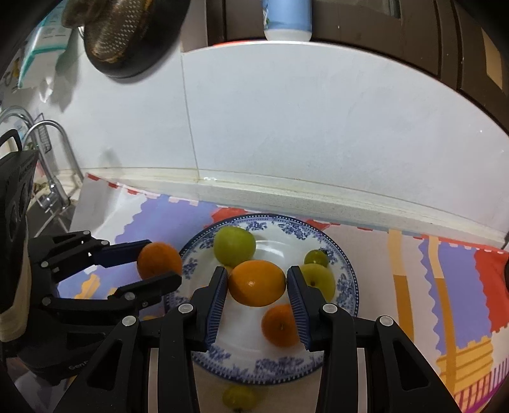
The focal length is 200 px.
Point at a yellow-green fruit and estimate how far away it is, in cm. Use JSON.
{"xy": [234, 243], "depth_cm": 20.7}
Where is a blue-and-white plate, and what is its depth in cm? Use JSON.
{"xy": [241, 355], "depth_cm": 15.1}
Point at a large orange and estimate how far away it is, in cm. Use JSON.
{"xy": [257, 283], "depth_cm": 10.8}
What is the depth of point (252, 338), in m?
0.17
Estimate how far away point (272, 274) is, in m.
0.11
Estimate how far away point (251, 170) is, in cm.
27.6
